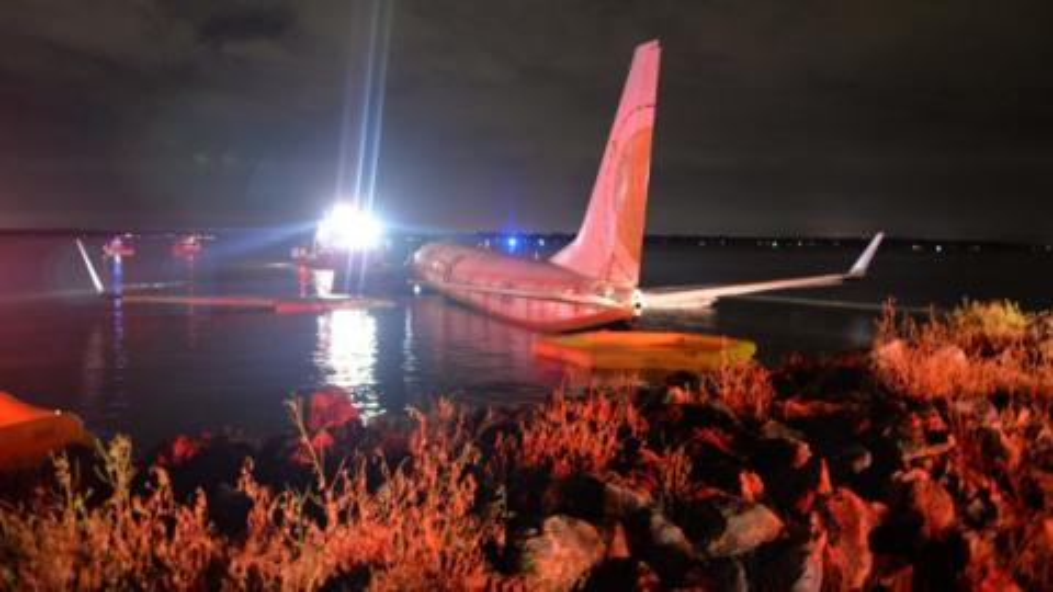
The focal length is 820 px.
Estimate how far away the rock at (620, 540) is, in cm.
571.7
